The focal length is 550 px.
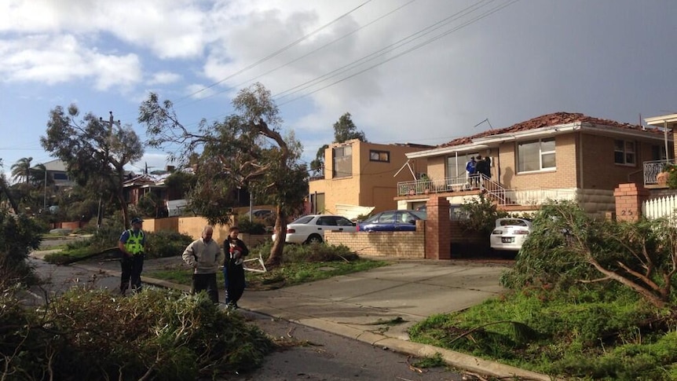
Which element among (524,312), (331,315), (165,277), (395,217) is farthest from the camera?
(395,217)

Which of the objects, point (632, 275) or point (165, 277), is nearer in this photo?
point (632, 275)

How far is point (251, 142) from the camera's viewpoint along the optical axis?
49.6ft

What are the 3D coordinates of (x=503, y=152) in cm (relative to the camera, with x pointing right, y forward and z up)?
(734, 2472, 168)

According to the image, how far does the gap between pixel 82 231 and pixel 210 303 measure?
137 feet

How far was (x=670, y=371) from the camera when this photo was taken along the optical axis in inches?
204

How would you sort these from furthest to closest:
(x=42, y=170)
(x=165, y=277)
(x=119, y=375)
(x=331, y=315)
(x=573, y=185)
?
(x=42, y=170)
(x=573, y=185)
(x=165, y=277)
(x=331, y=315)
(x=119, y=375)

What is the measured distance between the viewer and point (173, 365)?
17.6 ft

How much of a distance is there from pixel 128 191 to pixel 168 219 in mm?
23264

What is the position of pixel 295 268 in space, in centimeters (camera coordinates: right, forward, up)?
(-113, 1461, -205)

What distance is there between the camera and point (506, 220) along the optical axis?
53.8 ft

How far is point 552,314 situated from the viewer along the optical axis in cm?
714

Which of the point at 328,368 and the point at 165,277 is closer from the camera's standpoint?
the point at 328,368

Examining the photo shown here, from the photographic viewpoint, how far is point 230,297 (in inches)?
368

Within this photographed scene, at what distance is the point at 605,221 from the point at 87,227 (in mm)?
41483

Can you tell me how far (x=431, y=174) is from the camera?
28672mm

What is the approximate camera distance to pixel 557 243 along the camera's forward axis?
29.2 ft

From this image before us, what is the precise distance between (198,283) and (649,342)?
6.37 m

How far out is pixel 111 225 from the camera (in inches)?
1136

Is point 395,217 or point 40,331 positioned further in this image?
point 395,217

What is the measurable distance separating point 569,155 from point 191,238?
17.3 m

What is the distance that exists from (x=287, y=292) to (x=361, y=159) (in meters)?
21.3

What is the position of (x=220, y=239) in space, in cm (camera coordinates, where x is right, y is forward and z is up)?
(-566, 2652, -237)
